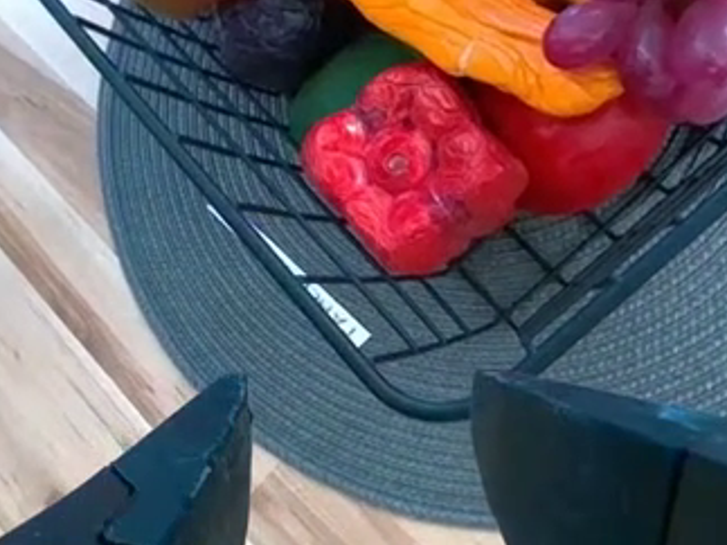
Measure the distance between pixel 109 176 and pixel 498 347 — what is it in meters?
0.205

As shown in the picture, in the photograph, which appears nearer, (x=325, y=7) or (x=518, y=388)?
(x=518, y=388)

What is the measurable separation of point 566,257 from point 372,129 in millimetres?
101

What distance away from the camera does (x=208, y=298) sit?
33.4 cm

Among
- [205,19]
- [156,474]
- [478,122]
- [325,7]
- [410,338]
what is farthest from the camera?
[205,19]

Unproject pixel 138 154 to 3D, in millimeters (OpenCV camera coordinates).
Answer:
(-112, -58, 353)

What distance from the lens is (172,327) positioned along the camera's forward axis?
0.336 m

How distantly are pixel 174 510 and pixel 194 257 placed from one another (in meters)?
0.283

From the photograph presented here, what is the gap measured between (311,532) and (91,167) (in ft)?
0.682

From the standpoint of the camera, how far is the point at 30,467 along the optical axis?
346 mm

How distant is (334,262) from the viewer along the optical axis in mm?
321

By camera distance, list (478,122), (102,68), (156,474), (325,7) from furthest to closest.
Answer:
(325,7), (478,122), (102,68), (156,474)

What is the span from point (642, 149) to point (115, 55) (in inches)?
10.14

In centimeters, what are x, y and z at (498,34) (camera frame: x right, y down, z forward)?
(4.1, -7.3, 22.8)

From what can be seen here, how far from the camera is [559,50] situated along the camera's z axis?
7.97 inches

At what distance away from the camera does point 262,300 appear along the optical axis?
32.7cm

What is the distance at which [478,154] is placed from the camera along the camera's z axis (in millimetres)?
228

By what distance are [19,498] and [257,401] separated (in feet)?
0.450

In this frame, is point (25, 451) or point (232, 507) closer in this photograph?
point (232, 507)

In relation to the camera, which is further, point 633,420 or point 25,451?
point 25,451

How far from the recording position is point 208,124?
34.5 cm

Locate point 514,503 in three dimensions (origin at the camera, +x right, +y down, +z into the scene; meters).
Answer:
(0.018, 0.028, 0.091)

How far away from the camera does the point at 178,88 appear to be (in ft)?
1.150
